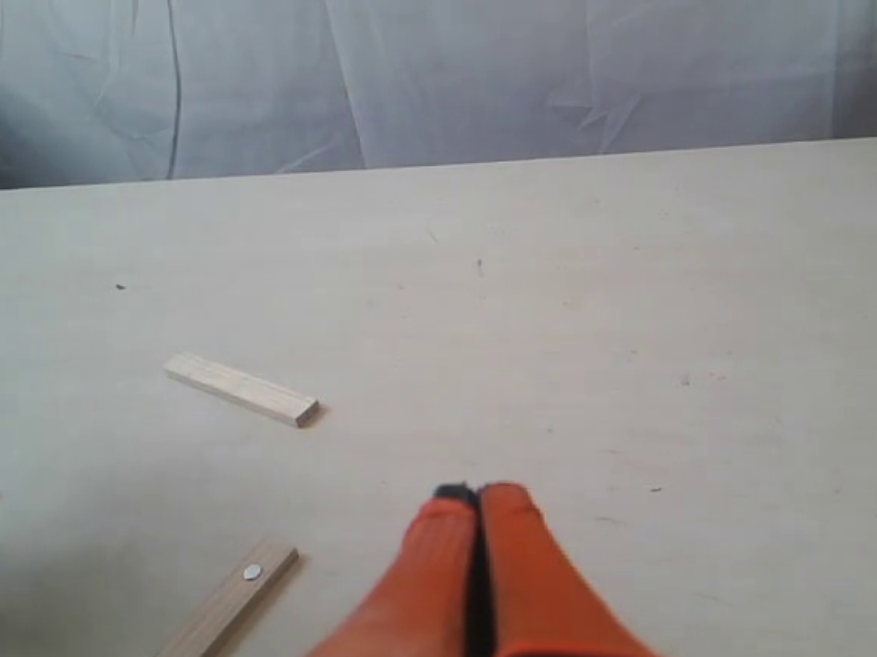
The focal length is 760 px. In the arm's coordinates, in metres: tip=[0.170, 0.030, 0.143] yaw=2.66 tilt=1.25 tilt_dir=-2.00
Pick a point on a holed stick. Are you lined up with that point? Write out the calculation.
Holed stick: pixel (196, 637)
Spot straight below the gripper: below the picture
Gap right in the picture ~ -0.140 m
Gap up in the picture ~ 0.091 m
Picture right, in the arm's axes = (cos(yaw), sin(yaw)) = (cos(2.66), sin(2.66)) = (-0.886, 0.463)
Picture up, in the arm's axes = (-sin(yaw), cos(yaw)) = (-0.463, -0.886)
Move = gap right * picture right + gap up * picture up = -0.140 * (-0.886, 0.463) + 0.091 * (-0.463, -0.886) = (0.082, -0.145) m
New position = tip + move = (0.170, 0.030) + (0.082, -0.145) = (0.252, -0.115) m
Distance to move = sqrt(0.082**2 + (-0.145)**2) = 0.167 m
Lined up (within 0.02 m)? 0.167 >= 0.02, so no
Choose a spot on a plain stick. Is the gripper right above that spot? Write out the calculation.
Plain stick: pixel (242, 390)
Spot straight below the gripper: below the picture
Gap right in the picture ~ -0.160 m
Gap up in the picture ~ 0.240 m
Picture right, in the arm's axes = (cos(yaw), sin(yaw)) = (cos(2.66), sin(2.66)) = (-0.886, 0.463)
Picture up, in the arm's axes = (-sin(yaw), cos(yaw)) = (-0.463, -0.886)
Move = gap right * picture right + gap up * picture up = -0.160 * (-0.886, 0.463) + 0.240 * (-0.463, -0.886) = (0.031, -0.287) m
New position = tip + move = (0.170, 0.030) + (0.031, -0.287) = (0.201, -0.257) m
Distance to move = sqrt(0.031**2 + (-0.287)**2) = 0.289 m
Lined up (within 0.02 m)? 0.289 >= 0.02, so no
